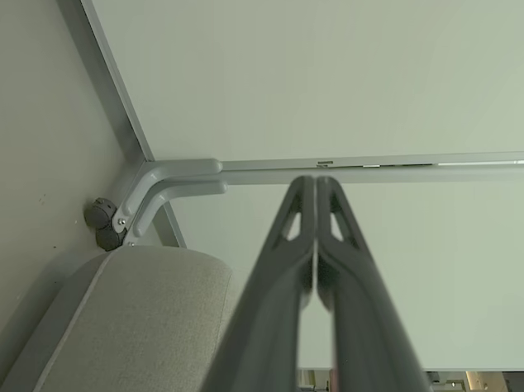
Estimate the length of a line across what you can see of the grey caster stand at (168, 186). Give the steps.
Real span: about 29.4 cm
Endpoints: (93, 228), (216, 160)
Span in the image = sqrt((216 - 93)^2 + (228 - 160)^2) = 141 px
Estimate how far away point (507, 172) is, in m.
0.93
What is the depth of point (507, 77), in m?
0.79
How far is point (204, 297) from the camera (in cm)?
65.5
